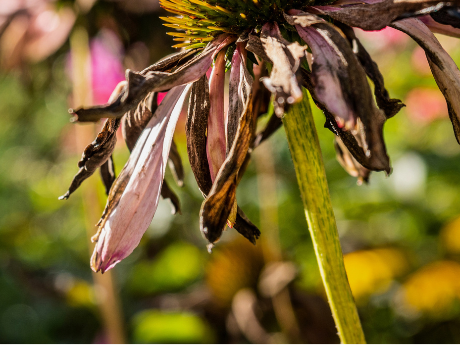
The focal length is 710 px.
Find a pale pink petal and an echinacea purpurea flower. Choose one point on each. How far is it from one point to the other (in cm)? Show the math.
Pale pink petal: pixel (140, 184), depth ≈ 11.7 cm
Echinacea purpurea flower: pixel (286, 43), depth ≈ 11.8 cm
Gap across the image ≈ 3.3 cm
Depth gap = 11.8 - 11.7 = 0.1 cm
Straight-line distance = √(gap across the image² + depth gap²) = √(3.3² + 0.1²) = 3.3 cm
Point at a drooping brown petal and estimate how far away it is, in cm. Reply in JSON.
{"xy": [413, 6], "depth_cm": 11.1}
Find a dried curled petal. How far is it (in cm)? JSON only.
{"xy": [452, 97], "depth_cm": 11.7}
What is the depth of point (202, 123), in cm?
12.5
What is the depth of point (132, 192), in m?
0.117
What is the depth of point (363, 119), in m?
0.104
